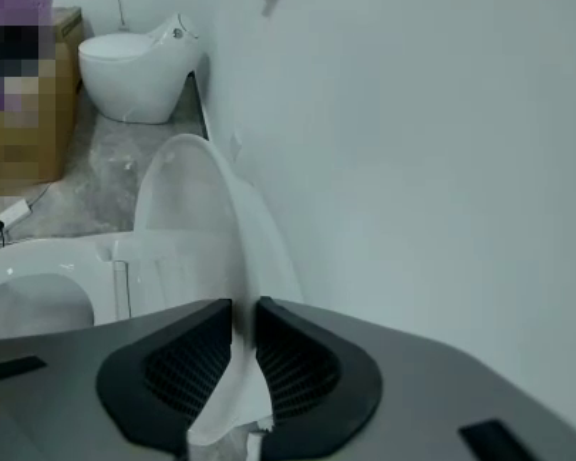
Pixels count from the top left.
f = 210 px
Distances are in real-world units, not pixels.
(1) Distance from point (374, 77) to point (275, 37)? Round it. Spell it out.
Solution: thirty-eight centimetres
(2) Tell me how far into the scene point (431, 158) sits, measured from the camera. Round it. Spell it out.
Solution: twenty-five centimetres
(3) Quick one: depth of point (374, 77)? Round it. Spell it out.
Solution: twenty-eight centimetres
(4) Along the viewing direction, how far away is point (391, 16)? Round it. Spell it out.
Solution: twenty-two centimetres
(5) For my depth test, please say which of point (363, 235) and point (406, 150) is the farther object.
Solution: point (363, 235)
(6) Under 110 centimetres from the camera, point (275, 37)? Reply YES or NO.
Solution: YES
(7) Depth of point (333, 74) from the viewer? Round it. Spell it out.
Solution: thirty-four centimetres
